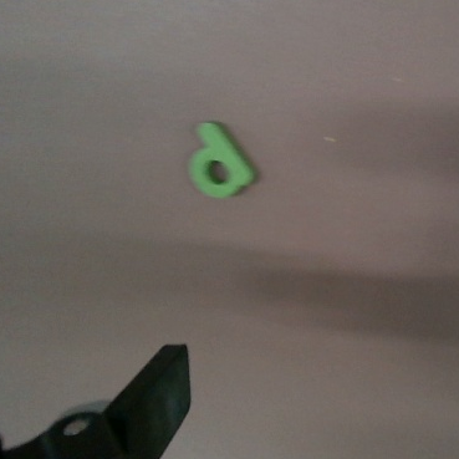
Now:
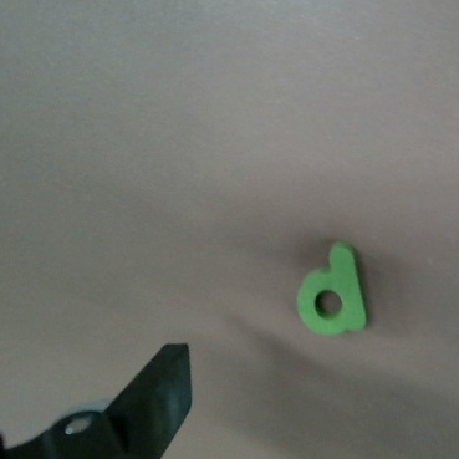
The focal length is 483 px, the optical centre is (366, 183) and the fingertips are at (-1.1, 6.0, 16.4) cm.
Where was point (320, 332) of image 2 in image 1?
[220, 196]
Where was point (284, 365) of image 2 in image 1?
[201, 232]
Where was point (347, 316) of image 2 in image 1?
[237, 176]
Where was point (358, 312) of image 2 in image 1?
[244, 171]
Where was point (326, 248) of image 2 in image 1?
[197, 129]
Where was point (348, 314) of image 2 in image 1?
[237, 174]
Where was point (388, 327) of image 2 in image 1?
[274, 174]
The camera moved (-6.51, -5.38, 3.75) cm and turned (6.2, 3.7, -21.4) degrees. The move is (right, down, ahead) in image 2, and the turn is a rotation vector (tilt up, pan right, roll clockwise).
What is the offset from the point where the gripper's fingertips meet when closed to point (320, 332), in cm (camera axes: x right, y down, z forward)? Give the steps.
Same point in image 1: (220, 196)
Lens distortion: small
With the camera's turn undone = (220, 196) rotated by (-6.2, -3.7, 21.4) degrees = (181, 187)
Parallax in y = 187 - 332 = -145 px
Pixels from centre = 187 - 183 = 4 px
Depth = (focal length × move down - pixels from centre × move ahead) / parallax = (483 × (-5.38) - 4 × 3.75) / (-145) = (-2598.54 - 15) / (-145) = -2613.54 / (-145) = 18.0 cm
Right of the camera = (x - centre x) × depth / focal length = (320 - 366) × 18.0 / 483 = -1.7 cm
Down from the camera = (y - centre y) × depth / focal length = (332 - 183) × 18.0 / 483 = 5.6 cm
Offset = (right, down, depth) - fingertips = (-1.7, 5.6, 18.0) - (-1.1, 6.0, 16.4) = (-0.6, -0.4, 1.6) cm
Would closing now pinch that exact spot? no
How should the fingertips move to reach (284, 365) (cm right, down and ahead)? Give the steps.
Same point in image 1: (201, 232)
Lens distortion: small
With the camera's turn undone = (201, 232) rotated by (-6.2, -3.7, 21.4) degrees = (147, 214)
Parallax in y = 214 - 365 = -151 px
Pixels from centre = 214 - 183 = 31 px
Depth = (focal length × move down - pixels from centre × move ahead) / parallax = (483 × (-5.38) - 31 × 3.75) / (-151) = (-2598.54 - 116.25) / (-151) = -2714.79 / (-151) = 18.0 cm
Right of the camera = (x - centre x) × depth / focal length = (284 - 366) × 18.0 / 483 = -3.1 cm
Down from the camera = (y - centre y) × depth / focal length = (365 - 183) × 18.0 / 483 = 6.8 cm
Offset = (right, down, depth) - fingertips = (-3.1, 6.8, 18.0) - (-1.1, 6.0, 16.4) = (-2.0, 0.8, 1.6) cm
Would closing now pinch that exact spot? no
